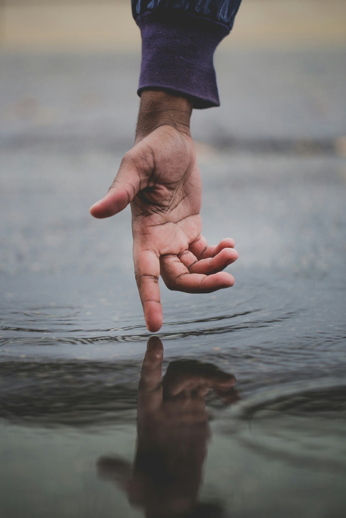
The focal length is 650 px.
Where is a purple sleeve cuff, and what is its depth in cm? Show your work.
Location: (180, 55)
Edges: (149, 11), (210, 105)
Size in the image = sqrt((210 - 149)^2 + (105 - 11)^2) = 112 px
Physical size ≈ 10.0 cm
Distance from the camera = focal length * physical size / size in the image = 650 * 10.0 / 112 = 58.0 cm
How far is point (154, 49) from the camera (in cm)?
58.3
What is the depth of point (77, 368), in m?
0.468
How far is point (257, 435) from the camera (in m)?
0.385
